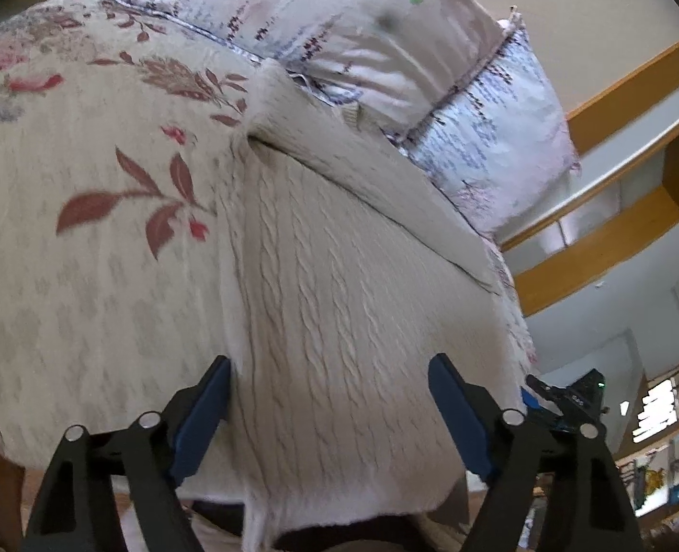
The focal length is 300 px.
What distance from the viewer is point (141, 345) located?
0.097 meters

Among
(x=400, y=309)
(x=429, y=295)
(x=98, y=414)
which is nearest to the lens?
(x=98, y=414)

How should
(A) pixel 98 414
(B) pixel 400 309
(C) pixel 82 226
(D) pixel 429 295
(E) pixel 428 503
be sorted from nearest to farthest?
(A) pixel 98 414, (C) pixel 82 226, (E) pixel 428 503, (B) pixel 400 309, (D) pixel 429 295

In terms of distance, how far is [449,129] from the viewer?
485 millimetres

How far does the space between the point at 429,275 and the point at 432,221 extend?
0.455 ft

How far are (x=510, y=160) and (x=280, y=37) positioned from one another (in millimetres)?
515

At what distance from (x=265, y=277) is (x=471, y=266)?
1.293 ft

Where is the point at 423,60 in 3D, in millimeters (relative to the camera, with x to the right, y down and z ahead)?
(130, -331, 349)

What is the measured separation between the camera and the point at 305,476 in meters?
0.111

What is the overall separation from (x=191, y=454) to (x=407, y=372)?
16.4 cm

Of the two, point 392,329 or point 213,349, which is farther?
point 392,329

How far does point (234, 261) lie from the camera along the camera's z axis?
0.458 feet

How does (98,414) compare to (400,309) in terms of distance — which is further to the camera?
(400,309)

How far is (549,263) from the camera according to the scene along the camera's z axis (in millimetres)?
1674

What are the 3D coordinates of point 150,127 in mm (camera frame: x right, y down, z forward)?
(-122, -98, 144)

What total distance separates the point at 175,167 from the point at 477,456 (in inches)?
7.82

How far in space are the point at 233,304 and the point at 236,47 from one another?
37.0 centimetres

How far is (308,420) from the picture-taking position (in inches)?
5.03

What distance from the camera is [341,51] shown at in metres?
0.307

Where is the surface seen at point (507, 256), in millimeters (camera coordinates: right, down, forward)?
(1159, -140, 1790)

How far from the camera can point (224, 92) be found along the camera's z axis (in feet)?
0.745

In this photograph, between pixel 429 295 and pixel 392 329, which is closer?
pixel 392 329

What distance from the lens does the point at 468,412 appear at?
0.078 m
